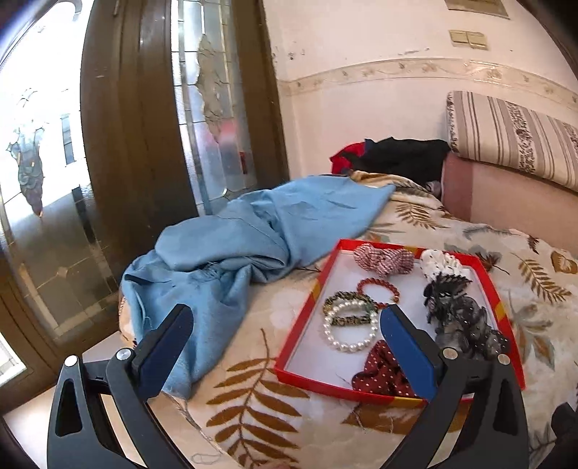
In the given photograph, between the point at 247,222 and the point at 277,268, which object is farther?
the point at 247,222

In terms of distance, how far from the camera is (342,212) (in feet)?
1.830

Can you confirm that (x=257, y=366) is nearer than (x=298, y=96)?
Yes

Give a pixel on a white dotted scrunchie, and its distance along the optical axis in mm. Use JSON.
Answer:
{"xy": [443, 265], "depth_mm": 267}

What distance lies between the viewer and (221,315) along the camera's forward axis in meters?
0.247

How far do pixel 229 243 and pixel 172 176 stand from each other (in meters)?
0.639

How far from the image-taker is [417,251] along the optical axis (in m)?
0.331

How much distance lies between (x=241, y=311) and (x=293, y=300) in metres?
0.072

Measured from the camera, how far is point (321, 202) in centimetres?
62.4

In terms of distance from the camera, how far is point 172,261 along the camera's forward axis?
36.2 cm

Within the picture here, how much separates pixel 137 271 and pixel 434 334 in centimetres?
49.1

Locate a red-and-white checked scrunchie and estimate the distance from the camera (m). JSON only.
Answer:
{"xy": [383, 258], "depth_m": 0.301}

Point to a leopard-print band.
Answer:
(341, 298)

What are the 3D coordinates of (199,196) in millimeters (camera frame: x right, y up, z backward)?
(-392, 202, -923)

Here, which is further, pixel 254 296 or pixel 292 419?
pixel 254 296

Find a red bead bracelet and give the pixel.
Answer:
[379, 290]

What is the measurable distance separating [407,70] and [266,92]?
2.428 ft

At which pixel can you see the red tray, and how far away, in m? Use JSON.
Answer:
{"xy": [311, 296], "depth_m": 0.264}

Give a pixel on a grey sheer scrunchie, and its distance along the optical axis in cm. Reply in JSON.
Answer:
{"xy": [466, 328], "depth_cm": 14.7}

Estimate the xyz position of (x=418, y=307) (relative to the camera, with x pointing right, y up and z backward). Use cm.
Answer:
(16.9, -8.5, -24.4)

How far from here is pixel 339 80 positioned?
0.874 meters

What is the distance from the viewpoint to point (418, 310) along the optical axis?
0.786 feet

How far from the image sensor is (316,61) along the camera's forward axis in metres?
0.888
